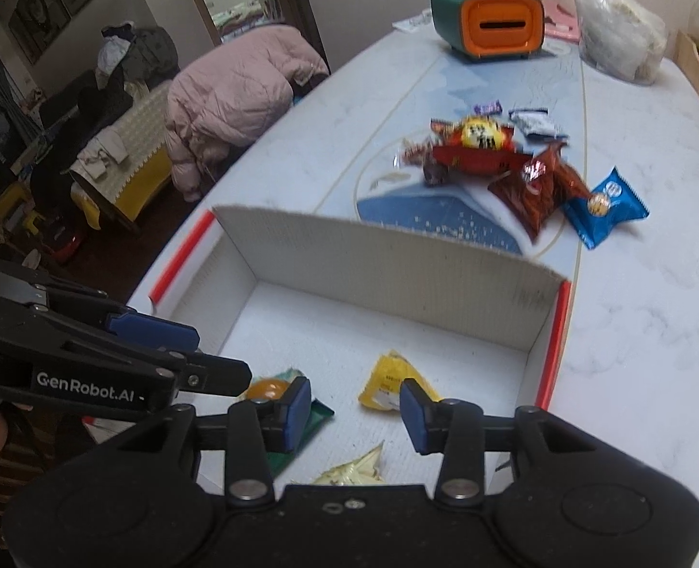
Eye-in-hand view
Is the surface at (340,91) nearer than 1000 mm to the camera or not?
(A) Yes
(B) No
(A) Yes
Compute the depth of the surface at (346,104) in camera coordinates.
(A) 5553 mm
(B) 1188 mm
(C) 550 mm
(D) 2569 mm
(C) 550 mm
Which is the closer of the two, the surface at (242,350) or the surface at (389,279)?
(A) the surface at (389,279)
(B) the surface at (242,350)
(A) the surface at (389,279)
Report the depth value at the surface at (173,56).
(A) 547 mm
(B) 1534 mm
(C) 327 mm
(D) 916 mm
(B) 1534 mm
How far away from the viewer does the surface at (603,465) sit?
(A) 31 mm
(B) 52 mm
(B) 52 mm
